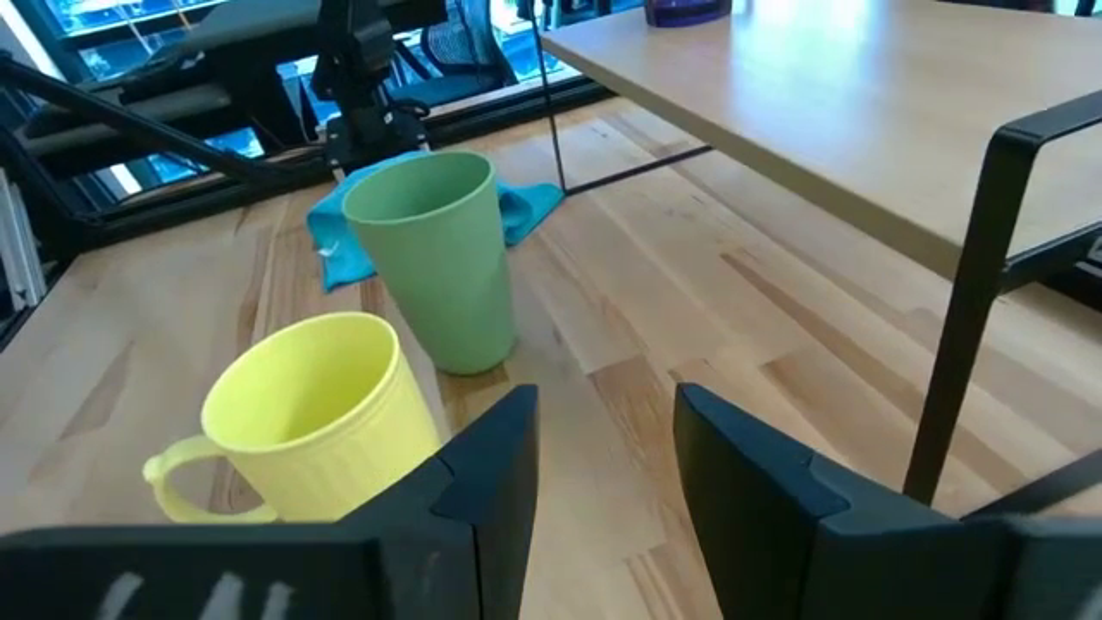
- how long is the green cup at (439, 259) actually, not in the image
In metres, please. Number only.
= 0.136
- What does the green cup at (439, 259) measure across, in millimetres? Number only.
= 74
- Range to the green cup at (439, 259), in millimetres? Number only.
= 295
